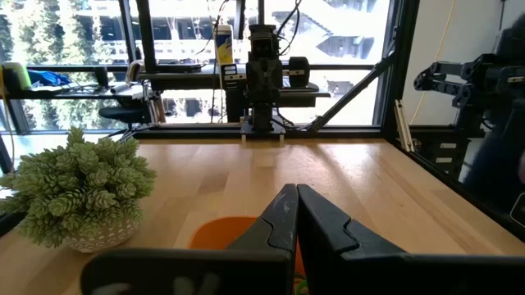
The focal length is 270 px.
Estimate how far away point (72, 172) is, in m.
0.282
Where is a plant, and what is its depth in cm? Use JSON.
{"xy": [80, 183], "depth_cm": 28.2}
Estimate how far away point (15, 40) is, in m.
2.493
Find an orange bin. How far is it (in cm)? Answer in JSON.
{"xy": [217, 233], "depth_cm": 26.1}
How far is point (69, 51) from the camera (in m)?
2.675
